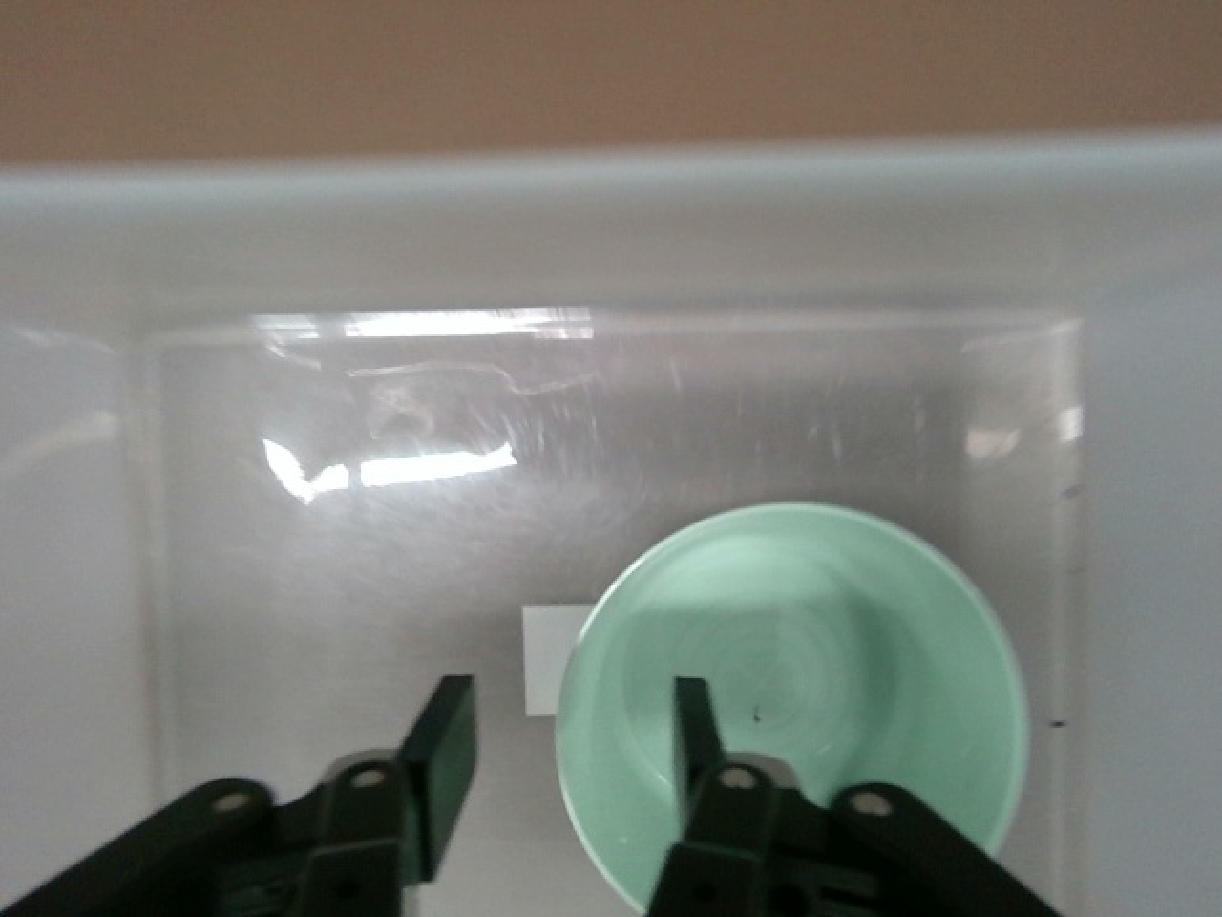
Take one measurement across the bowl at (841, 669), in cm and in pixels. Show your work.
Real size ≈ 12.6 cm
Edge pixels: (556, 731), (1014, 656)
Apparent size = √((1014 − 556)² + (731 − 656)²) = 464 px
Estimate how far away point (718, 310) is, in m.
0.233
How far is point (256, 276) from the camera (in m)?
0.208
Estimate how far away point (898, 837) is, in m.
0.100
